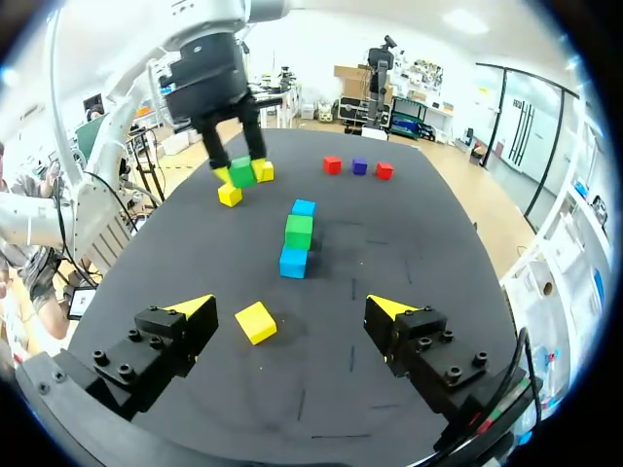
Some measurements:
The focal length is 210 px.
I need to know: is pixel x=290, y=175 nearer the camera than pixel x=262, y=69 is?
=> Yep.
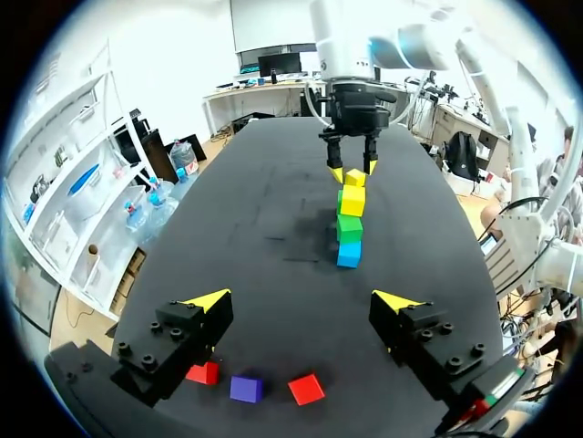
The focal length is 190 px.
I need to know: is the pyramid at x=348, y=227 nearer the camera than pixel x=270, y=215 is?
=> Yep.
